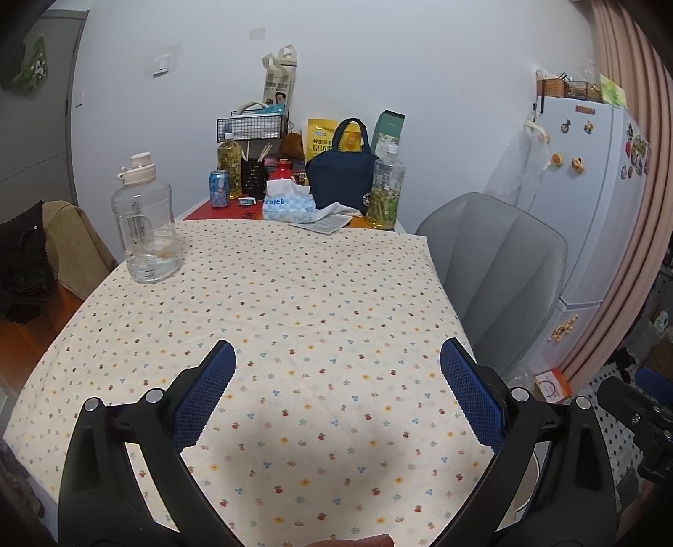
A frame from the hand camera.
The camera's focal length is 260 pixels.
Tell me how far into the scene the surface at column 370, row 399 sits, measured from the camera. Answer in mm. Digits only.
269
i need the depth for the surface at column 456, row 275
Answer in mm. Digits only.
715
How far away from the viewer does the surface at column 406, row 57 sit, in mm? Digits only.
772
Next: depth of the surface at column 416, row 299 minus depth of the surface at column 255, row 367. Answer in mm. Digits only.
156
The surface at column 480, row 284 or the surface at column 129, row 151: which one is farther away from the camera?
surface at column 129, row 151
